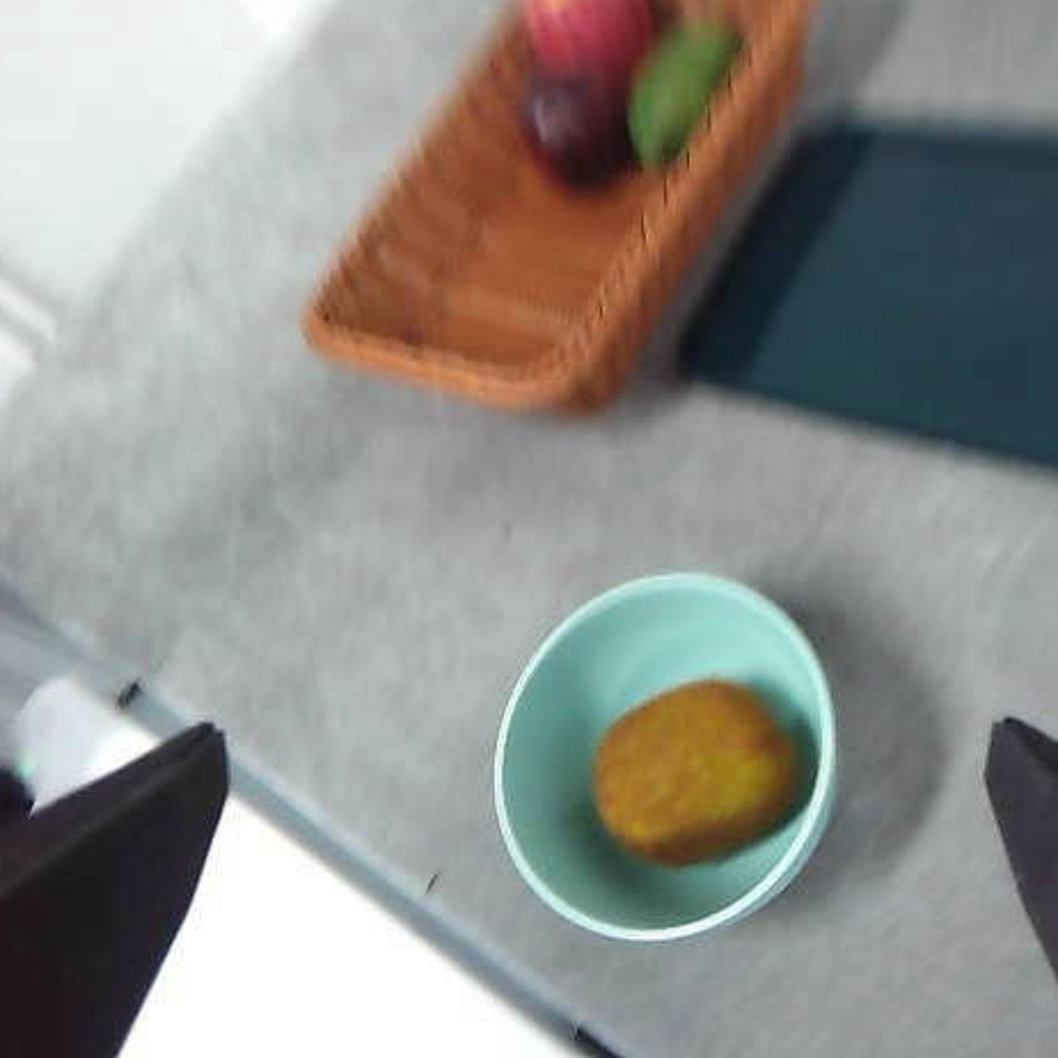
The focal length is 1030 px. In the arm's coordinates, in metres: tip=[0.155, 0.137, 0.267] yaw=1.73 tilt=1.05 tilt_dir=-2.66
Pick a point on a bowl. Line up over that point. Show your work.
Bowl: at (546, 795)
Going straight down, the gripper lands at: (1013, 1027)
Offset right in the image ≈ -0.135 m
Offset up in the image ≈ 0.075 m
Image right, in the arm's axes = (cos(yaw), sin(yaw)) = (cos(1.73), sin(1.73)) = (-0.159, 0.987)
Image up, in the arm's axes = (-sin(yaw), cos(yaw)) = (-0.987, -0.159)
Move = offset right × image right + offset up × image up = -0.135 × (-0.159, 0.987) + 0.075 × (-0.987, -0.159) = (-0.053, -0.145) m
Goal = tip + move = (0.155, 0.137) + (-0.053, -0.145) = (0.102, -0.008) m
Length of the move = √((-0.053)² + (-0.145)²) = 0.154 m
Lined up before moving (within 0.02 m)? 0.154 ≥ 0.02, so no
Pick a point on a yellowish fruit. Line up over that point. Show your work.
Yellowish fruit: at (697, 766)
Going straight down, the gripper lands at: (1013, 1027)
Offset right in the image ≈ -0.074 m
Offset up in the image ≈ 0.075 m
Image right, in the arm's axes = (cos(yaw), sin(yaw)) = (cos(1.73), sin(1.73)) = (-0.159, 0.987)
Image up, in the arm's axes = (-sin(yaw), cos(yaw)) = (-0.987, -0.159)
Move = offset right × image right + offset up × image up = -0.074 × (-0.159, 0.987) + 0.075 × (-0.987, -0.159) = (-0.062, -0.085) m
Goal = tip + move = (0.155, 0.137) + (-0.062, -0.085) = (0.093, 0.052) m
Length of the move = √((-0.062)² + (-0.085)²) = 0.105 m
Lined up before moving (within 0.02 m)? 0.105 ≥ 0.02, so no
